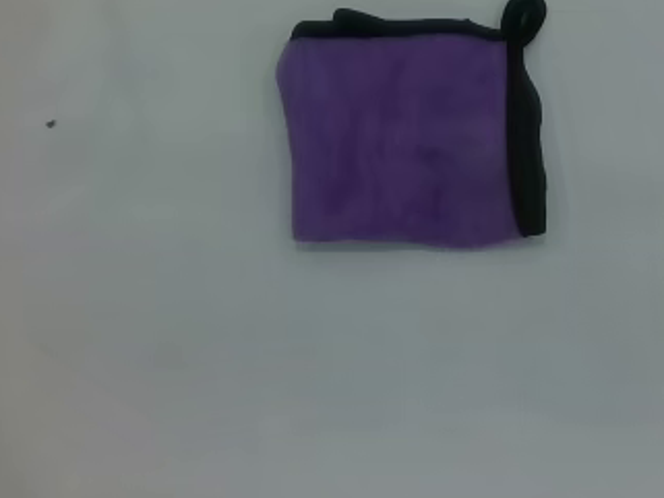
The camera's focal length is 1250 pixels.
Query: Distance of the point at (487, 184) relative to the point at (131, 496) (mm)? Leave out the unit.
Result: 199
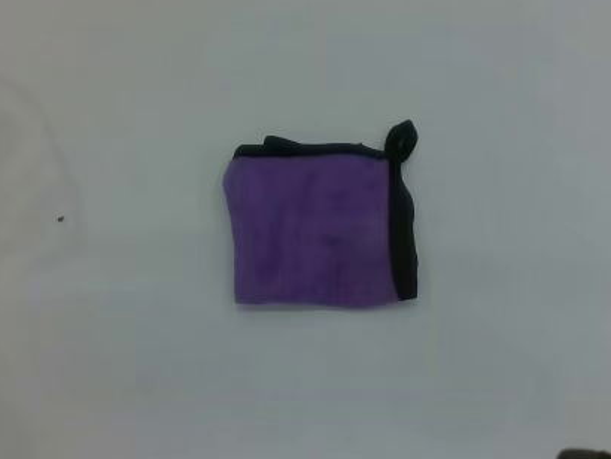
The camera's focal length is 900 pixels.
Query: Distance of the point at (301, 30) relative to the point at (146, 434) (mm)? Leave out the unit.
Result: 324
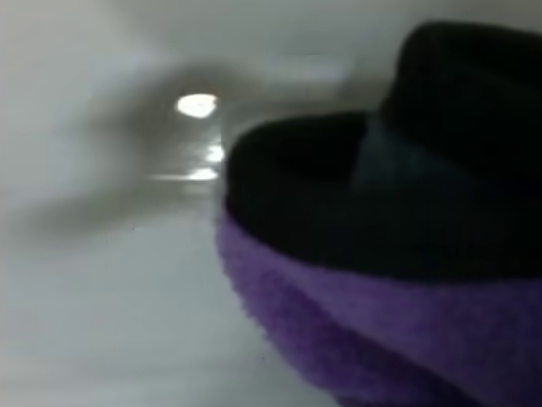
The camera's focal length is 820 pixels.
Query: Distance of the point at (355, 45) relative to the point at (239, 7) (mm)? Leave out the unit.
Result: 18
